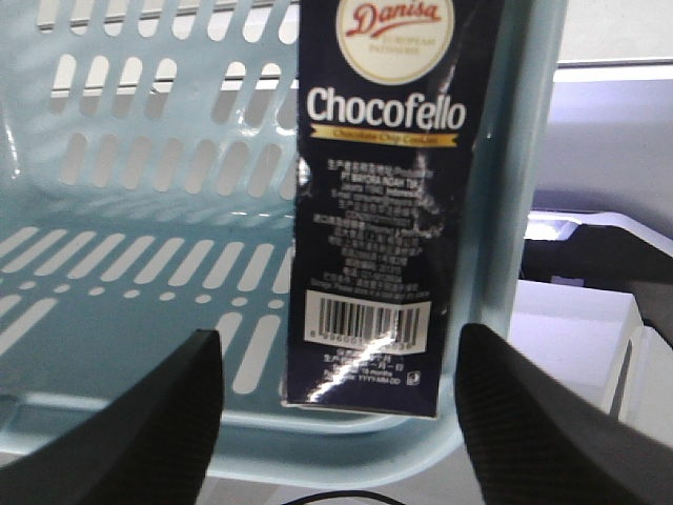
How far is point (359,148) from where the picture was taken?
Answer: About 12.2 cm.
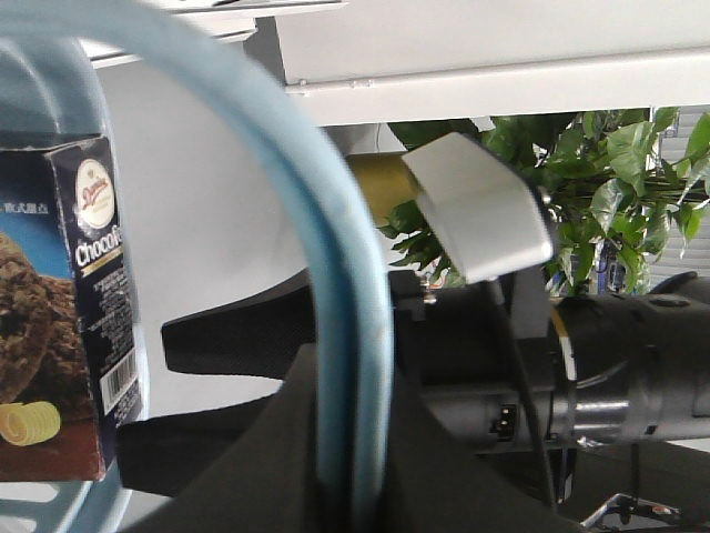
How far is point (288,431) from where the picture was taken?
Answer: About 8.1 cm.
